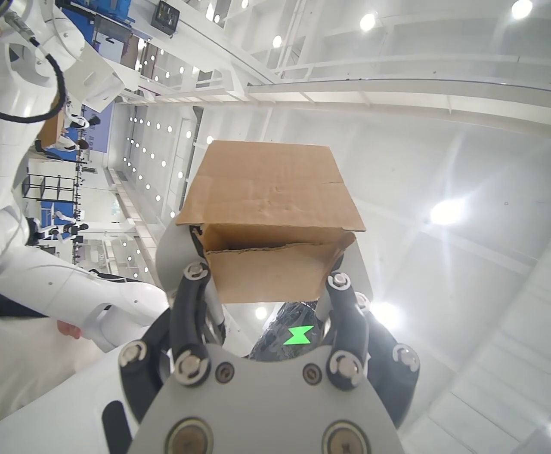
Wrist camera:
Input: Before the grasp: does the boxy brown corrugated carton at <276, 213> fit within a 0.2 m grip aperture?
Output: Yes
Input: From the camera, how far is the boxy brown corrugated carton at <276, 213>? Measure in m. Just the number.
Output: 0.096
